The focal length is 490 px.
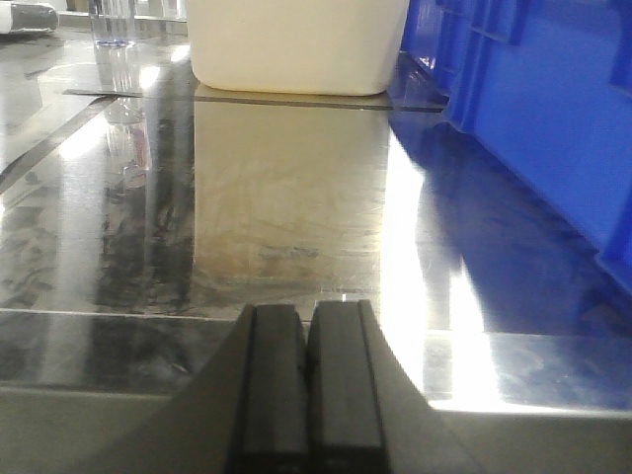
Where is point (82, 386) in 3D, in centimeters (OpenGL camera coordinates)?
(-7.2, -5.4, -15.5)

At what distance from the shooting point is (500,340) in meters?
0.19

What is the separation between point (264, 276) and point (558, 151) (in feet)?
0.65

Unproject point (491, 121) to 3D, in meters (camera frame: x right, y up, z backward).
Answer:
(0.146, 0.075, -0.392)

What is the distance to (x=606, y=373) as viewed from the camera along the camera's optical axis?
0.17 m

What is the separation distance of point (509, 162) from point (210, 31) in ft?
1.04

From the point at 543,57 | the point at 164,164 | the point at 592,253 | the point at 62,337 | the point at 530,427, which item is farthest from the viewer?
the point at 164,164

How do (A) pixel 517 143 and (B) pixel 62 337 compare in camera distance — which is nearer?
(B) pixel 62 337

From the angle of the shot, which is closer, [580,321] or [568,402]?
[568,402]

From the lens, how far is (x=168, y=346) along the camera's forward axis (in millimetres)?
177

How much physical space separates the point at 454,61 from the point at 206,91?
267 millimetres

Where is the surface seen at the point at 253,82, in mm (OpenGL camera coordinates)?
(-60, 142, -519)

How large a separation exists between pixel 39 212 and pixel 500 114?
326 millimetres

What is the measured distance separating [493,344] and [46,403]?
0.15 metres

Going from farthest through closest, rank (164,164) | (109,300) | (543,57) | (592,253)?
(164,164)
(543,57)
(592,253)
(109,300)

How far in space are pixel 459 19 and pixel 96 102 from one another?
14.47 inches

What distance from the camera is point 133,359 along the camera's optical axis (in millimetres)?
166

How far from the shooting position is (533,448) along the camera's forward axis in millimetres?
152

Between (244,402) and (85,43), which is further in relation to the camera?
(85,43)

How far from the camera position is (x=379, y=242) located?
0.885 ft

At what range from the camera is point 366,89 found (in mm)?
532

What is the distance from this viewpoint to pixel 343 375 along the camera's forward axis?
0.268 feet

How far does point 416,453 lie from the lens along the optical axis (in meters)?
0.07
